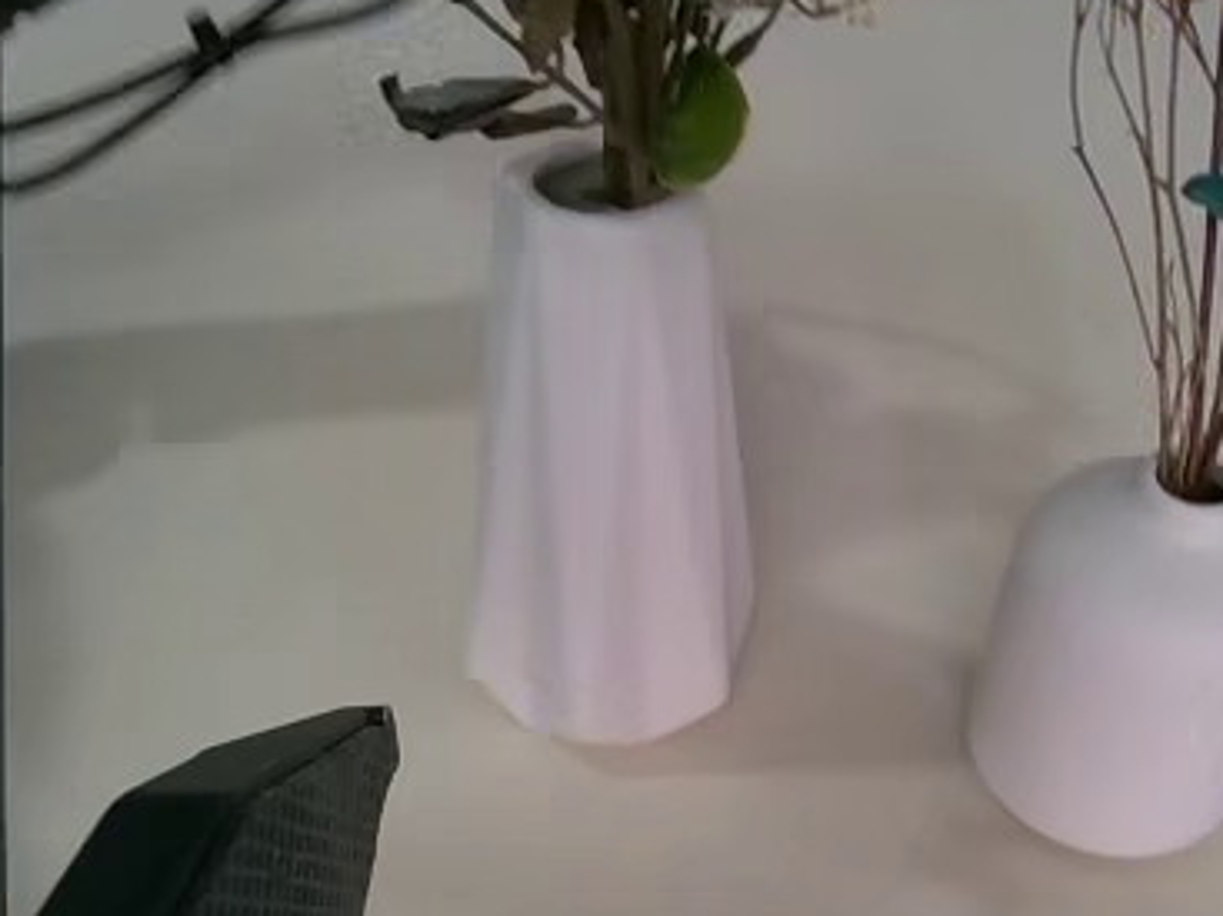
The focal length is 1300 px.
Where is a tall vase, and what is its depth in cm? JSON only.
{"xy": [618, 584], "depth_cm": 32.7}
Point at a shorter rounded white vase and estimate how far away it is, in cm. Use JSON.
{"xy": [1158, 617], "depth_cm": 30.6}
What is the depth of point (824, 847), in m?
0.335
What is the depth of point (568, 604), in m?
0.326
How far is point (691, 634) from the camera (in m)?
0.338
